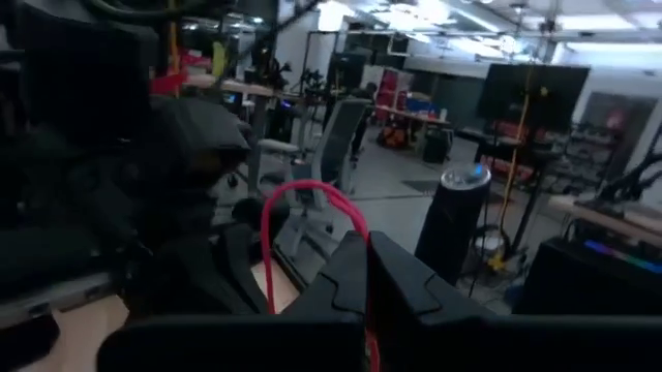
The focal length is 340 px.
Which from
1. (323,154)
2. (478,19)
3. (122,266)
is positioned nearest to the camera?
(122,266)

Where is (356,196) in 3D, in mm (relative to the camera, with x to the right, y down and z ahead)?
(235, 101, 3544)

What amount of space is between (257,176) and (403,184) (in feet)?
7.299

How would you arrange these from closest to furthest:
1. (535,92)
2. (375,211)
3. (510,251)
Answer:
1. (535,92)
2. (510,251)
3. (375,211)

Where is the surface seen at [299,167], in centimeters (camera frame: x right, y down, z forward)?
(-21.6, -12.1, 210.3)

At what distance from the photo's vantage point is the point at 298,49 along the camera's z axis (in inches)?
194.12

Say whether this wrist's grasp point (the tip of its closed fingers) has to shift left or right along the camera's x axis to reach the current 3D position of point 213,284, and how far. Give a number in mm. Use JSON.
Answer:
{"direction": "left", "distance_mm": 72}

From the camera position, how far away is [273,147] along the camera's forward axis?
197.3 centimetres

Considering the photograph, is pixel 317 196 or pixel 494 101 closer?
pixel 317 196

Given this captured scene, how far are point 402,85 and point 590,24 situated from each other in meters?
2.595

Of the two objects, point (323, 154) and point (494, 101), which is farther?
point (494, 101)

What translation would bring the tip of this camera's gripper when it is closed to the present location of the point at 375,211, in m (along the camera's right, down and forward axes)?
(0.406, 0.220, 3.234)

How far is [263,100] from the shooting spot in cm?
299.1

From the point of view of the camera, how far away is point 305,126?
14.428ft

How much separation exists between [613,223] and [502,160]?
2.861 ft

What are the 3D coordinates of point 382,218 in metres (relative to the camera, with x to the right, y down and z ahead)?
(0.458, 0.298, 3.201)

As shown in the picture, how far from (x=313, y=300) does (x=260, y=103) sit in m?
3.113

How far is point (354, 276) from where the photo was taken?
73 millimetres

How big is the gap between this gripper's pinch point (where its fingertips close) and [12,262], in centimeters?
12.5

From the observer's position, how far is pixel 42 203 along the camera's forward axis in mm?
181

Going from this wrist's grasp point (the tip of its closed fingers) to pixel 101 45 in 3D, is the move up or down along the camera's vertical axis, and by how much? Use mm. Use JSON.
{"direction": "up", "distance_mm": 90}

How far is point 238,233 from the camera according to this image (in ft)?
0.661

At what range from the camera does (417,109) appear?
5.443 metres

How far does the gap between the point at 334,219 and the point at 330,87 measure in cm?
215.6

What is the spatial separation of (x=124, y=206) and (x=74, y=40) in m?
0.085

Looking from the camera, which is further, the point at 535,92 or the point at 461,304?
the point at 535,92

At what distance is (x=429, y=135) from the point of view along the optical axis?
554.1 centimetres
